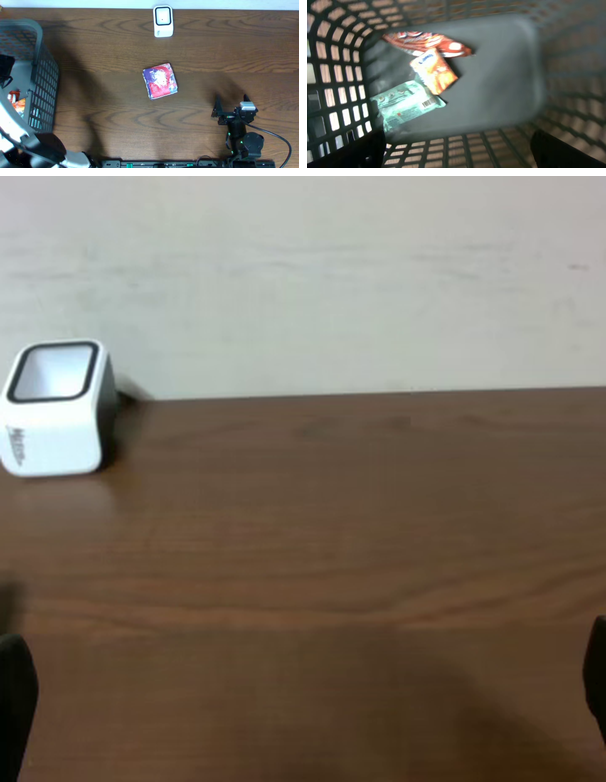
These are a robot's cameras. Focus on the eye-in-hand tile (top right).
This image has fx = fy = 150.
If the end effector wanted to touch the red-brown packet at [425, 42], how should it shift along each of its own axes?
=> My fingers reach the red-brown packet at [425, 42] once I move 6 centimeters left, 2 centimeters up and 23 centimeters forward.
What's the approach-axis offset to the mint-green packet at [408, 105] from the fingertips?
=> Along where the gripper points, the separation between its tips and the mint-green packet at [408, 105] is 16 centimeters.
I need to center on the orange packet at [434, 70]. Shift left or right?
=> The lateral correction needed for the orange packet at [434, 70] is to the left.
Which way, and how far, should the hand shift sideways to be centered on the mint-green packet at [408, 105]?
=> Relative to the jaws, the side-to-side position of the mint-green packet at [408, 105] is 9 centimeters left.
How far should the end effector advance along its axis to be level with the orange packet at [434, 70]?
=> The fingertips would draw level with the orange packet at [434, 70] after a forward move of 18 centimeters.
